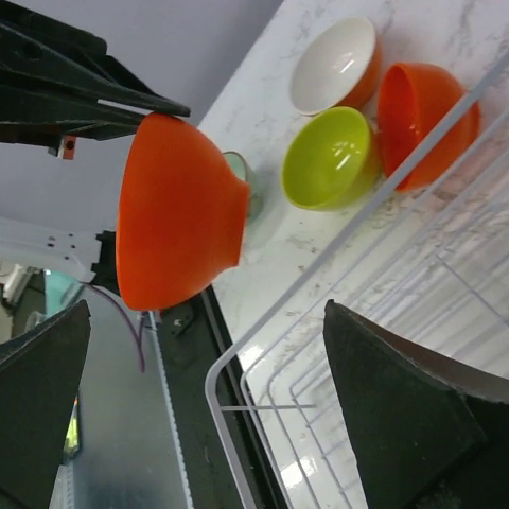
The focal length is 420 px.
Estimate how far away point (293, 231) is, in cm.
51.3
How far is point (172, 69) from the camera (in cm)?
76.5
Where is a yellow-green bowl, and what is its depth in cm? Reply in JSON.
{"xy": [332, 163], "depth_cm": 46.2}
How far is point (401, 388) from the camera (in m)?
0.090
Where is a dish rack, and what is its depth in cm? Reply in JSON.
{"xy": [454, 276], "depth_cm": 34.7}
